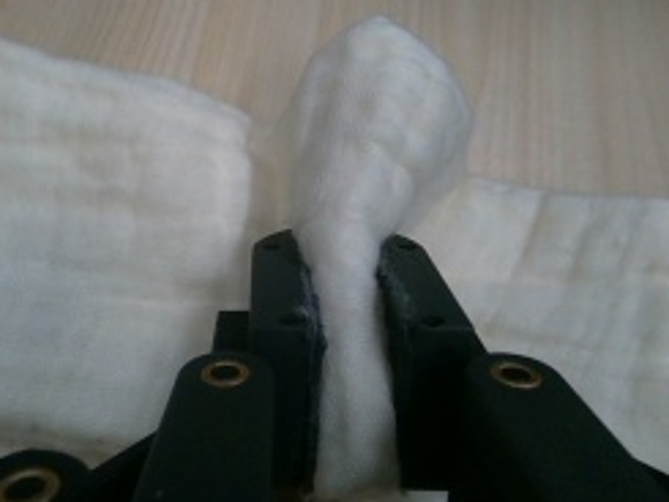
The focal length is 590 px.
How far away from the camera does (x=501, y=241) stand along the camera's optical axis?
0.382 ft

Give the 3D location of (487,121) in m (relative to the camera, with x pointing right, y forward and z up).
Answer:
(0.038, 0.154, 0.033)

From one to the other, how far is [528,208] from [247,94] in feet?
0.219

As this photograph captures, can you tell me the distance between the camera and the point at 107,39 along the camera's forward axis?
0.448 ft

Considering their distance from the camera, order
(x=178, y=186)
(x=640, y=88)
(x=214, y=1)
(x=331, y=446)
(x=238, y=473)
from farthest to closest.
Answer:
(x=640, y=88)
(x=214, y=1)
(x=178, y=186)
(x=331, y=446)
(x=238, y=473)

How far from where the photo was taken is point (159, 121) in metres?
0.109

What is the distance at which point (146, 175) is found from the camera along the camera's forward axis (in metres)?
0.105

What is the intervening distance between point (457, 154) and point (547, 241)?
0.082ft

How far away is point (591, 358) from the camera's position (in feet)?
0.351

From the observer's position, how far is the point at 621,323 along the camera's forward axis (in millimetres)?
111

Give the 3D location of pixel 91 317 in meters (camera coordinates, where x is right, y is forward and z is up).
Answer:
(-0.039, 0.091, -0.011)

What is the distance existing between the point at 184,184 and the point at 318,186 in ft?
0.080

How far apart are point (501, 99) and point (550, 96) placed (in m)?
0.015

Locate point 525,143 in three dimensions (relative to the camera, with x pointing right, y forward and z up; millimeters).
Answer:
(48, 154, 27)

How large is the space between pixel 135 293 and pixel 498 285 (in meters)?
0.065

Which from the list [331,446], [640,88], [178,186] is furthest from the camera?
[640,88]

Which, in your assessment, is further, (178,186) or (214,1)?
(214,1)

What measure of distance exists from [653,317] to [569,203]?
0.027m

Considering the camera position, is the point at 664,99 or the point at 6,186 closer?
the point at 6,186

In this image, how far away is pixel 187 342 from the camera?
0.302 feet

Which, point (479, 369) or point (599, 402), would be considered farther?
point (599, 402)

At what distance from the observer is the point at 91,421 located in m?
0.084

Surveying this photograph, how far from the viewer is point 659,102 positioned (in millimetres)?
171
